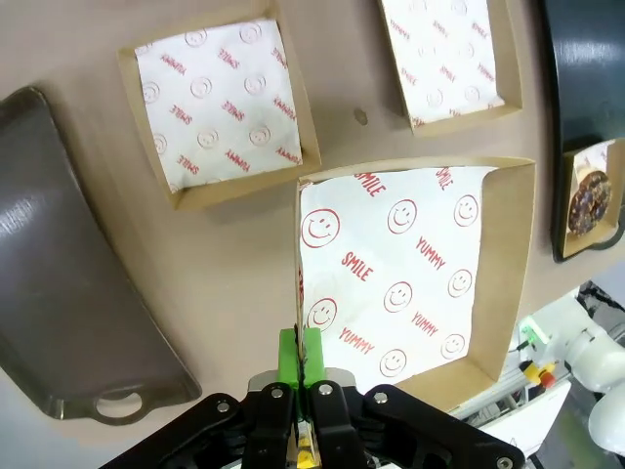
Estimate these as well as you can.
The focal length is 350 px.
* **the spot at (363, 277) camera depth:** 16 centimetres
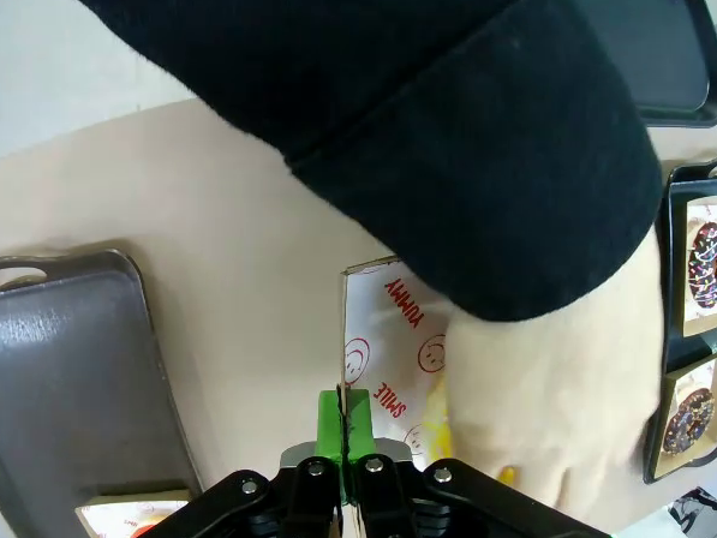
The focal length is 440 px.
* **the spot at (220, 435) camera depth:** 35 centimetres
